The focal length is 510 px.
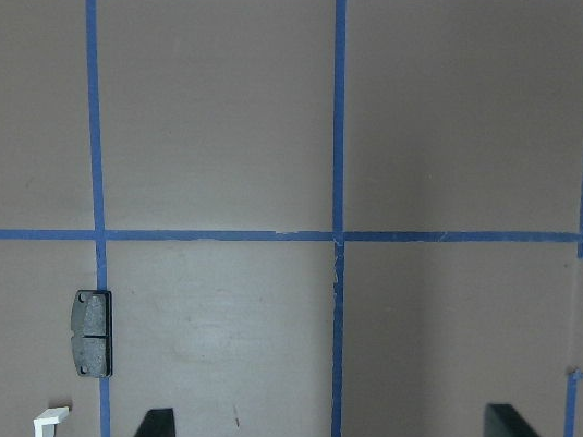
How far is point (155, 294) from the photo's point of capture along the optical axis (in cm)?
50.9

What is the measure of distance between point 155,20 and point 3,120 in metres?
0.180

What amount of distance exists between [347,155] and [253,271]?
149 millimetres

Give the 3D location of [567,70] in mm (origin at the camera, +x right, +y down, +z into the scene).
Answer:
(265, -143, 492)

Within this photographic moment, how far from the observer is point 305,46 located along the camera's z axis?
1.618 feet

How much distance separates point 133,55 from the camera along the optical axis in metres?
0.495

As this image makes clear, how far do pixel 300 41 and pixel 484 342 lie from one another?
350 mm

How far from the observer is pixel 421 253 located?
50.4cm

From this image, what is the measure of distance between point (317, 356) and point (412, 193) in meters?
0.190

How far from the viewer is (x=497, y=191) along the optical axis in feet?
1.639

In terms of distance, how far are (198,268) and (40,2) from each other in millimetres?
300

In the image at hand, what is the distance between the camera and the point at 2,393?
1.696 feet

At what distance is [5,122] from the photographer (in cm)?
50.0

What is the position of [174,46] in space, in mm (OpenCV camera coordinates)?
(-113, -167, 494)

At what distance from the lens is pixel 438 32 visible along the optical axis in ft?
1.612

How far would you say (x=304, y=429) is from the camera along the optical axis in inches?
20.30

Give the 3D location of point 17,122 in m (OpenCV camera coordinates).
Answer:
(-0.270, -0.095, 0.500)

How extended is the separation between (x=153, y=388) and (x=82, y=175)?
0.228 m
